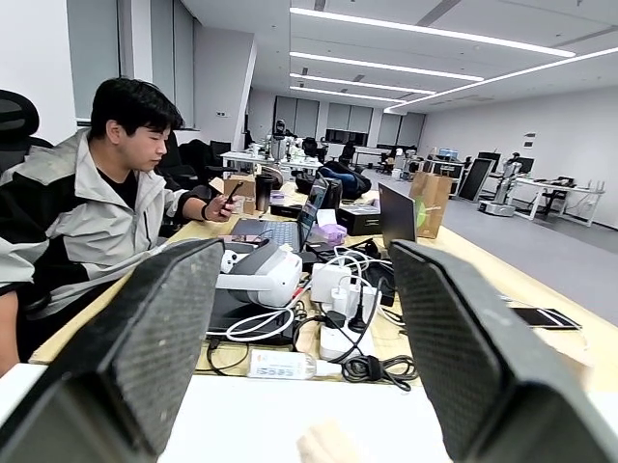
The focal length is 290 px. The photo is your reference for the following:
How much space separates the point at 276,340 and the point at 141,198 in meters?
0.727

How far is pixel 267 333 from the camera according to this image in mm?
492

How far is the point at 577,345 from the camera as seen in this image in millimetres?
604

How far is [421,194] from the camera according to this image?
130.5 centimetres

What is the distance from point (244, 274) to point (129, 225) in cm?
57.1

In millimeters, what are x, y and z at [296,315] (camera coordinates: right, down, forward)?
(-20, 153, 576)

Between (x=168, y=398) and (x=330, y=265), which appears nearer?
(x=168, y=398)

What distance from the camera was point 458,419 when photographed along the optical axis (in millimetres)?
62

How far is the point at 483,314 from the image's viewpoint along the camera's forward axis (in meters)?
0.057

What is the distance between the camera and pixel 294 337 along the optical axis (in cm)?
51.0

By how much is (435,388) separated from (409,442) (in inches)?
14.61

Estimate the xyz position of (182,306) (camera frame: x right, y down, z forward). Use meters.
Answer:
(-0.030, 0.016, 0.071)

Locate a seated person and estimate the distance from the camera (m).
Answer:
[107,193], 0.820 m

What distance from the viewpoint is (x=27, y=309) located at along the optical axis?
74.0cm

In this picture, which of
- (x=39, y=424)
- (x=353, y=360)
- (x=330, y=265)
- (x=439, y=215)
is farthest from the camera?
(x=439, y=215)

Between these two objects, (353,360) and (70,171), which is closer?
(353,360)

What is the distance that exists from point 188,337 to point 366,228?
1.173 metres

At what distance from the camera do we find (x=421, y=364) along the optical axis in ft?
0.257
